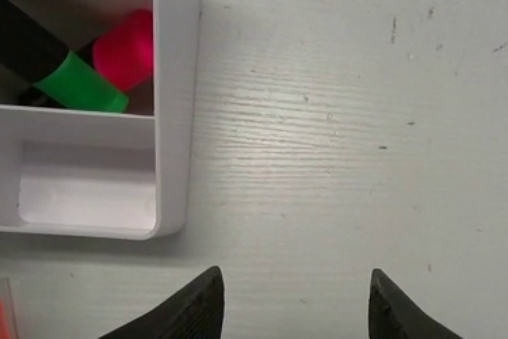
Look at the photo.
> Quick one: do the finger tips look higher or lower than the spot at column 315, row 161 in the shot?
lower
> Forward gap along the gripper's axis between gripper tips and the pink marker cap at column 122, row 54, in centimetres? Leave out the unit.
11.6
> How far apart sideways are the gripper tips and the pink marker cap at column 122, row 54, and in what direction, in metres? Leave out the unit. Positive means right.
-0.078
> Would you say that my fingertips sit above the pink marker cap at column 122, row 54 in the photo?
no
